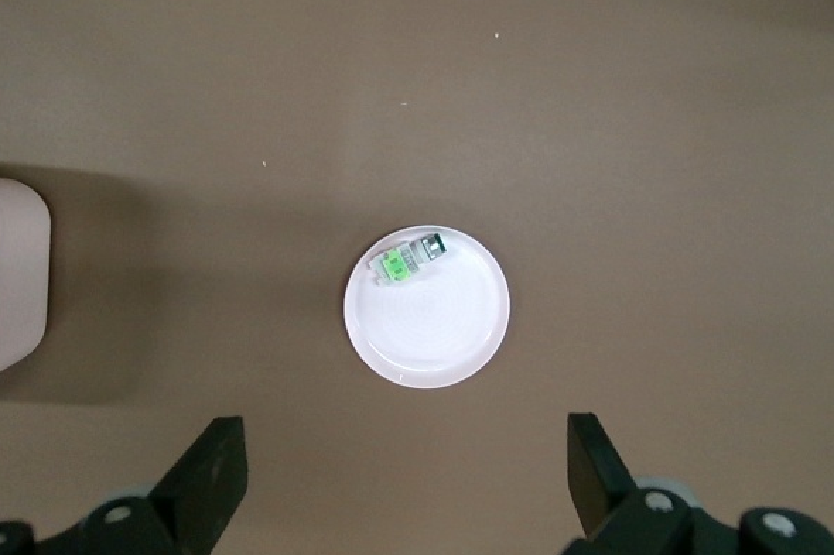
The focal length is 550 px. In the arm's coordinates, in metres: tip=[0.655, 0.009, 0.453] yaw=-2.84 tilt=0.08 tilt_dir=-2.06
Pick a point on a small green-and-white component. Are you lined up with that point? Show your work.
Small green-and-white component: at (407, 259)
Going straight down, the gripper lands at: (407, 258)
Error right in the picture ≈ 0.001 m
Error up in the picture ≈ -0.001 m
Picture right, in the arm's axes = (cos(yaw), sin(yaw)) = (cos(-2.84), sin(-2.84)) = (-0.955, -0.297)
Picture up, in the arm's axes = (-sin(yaw), cos(yaw)) = (0.297, -0.955)
Move = error right × picture right + error up × picture up = 0.001 × (-0.955, -0.297) + (-0.001) × (0.297, -0.955) = (-0.001, 0.001) m
Target = tip + move = (0.655, 0.009) + (-0.001, 0.001) = (0.654, 0.010) m
Length of the move = √((-0.001)² + 0.001²) = 0.001 m
Lined up (within 0.02 m)? 0.001 < 0.02, so yes
